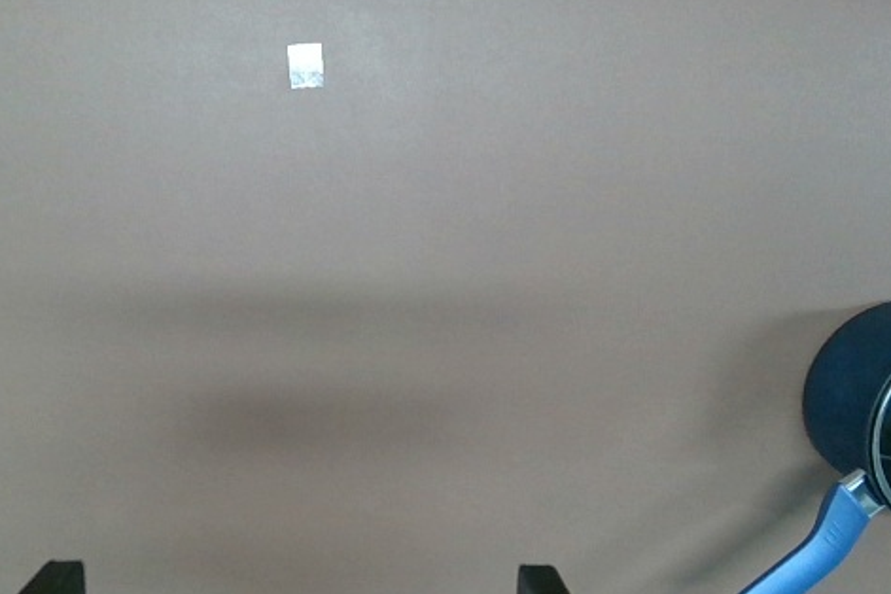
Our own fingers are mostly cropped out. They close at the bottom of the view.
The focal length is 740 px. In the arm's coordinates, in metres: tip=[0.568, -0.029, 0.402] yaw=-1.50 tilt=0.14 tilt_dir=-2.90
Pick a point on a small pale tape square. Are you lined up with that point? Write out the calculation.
Small pale tape square: pixel (303, 65)
Going straight down, the gripper lands at: (323, 260)
Offset right in the image ≈ -0.011 m
Offset up in the image ≈ 0.146 m
Image right, in the arm's axes = (cos(yaw), sin(yaw)) = (cos(-1.50), sin(-1.50)) = (0.071, -0.997)
Image up, in the arm's axes = (-sin(yaw), cos(yaw)) = (0.997, 0.071)
Move = offset right × image right + offset up × image up = -0.011 × (0.071, -0.997) + 0.146 × (0.997, 0.071) = (0.145, 0.021) m
New position = tip + move = (0.568, -0.029) + (0.145, 0.021) = (0.713, -0.008) m
Length of the move = √(0.145² + 0.021²) = 0.147 m
Lined up (within 0.02 m)? 0.147 ≥ 0.02, so no
